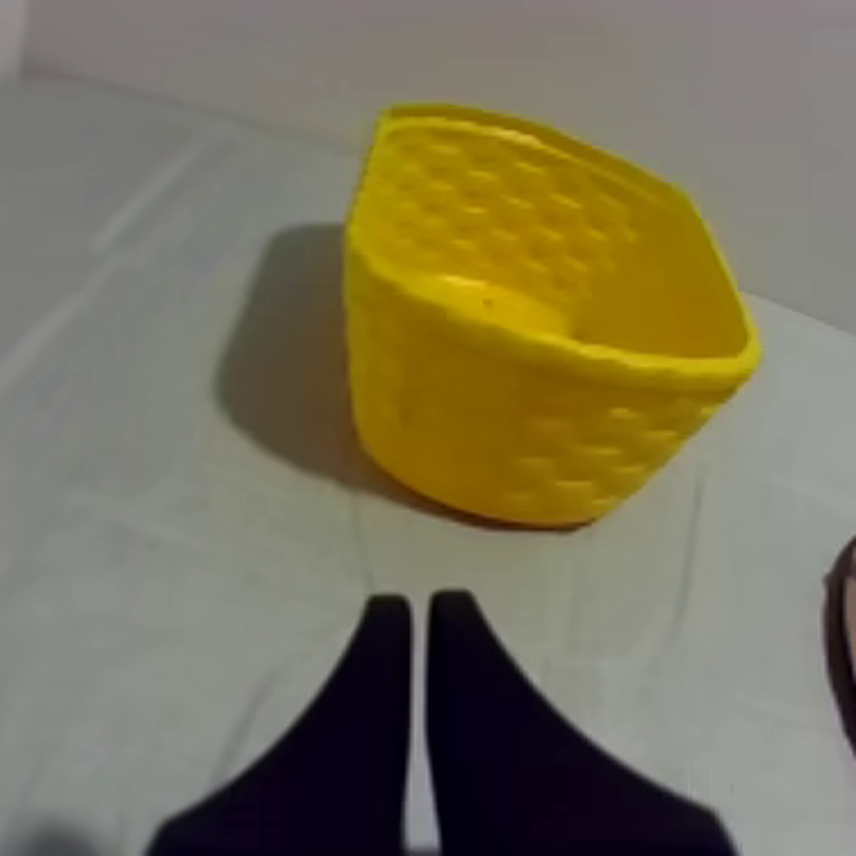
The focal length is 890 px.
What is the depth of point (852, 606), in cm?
41.4
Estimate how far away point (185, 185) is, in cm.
57.5
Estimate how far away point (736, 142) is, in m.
0.618
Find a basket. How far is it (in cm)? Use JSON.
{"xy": [565, 283], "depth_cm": 54.5}
